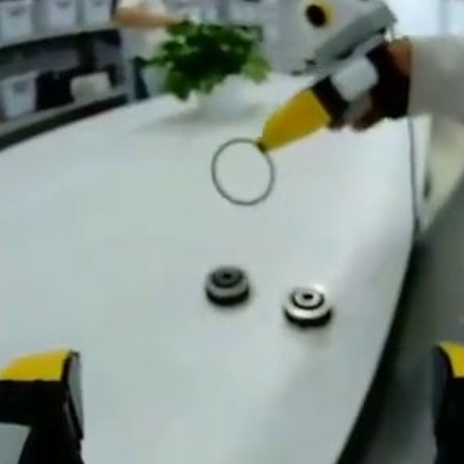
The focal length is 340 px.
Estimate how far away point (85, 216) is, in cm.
47.2
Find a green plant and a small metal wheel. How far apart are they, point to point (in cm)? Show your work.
Green plant: at (199, 56), depth ~ 87.2 cm
Small metal wheel: at (305, 307), depth ~ 27.0 cm
Difference in the image plane ~ 51.7 cm
Depth difference = 87.2 - 27.0 = 60.2 cm
Total distance = sqrt(difference in the image plane**2 + depth difference**2) = sqrt(51.7**2 + 60.2**2) = 79.4 cm
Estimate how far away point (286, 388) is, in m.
0.218
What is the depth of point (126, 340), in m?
0.262
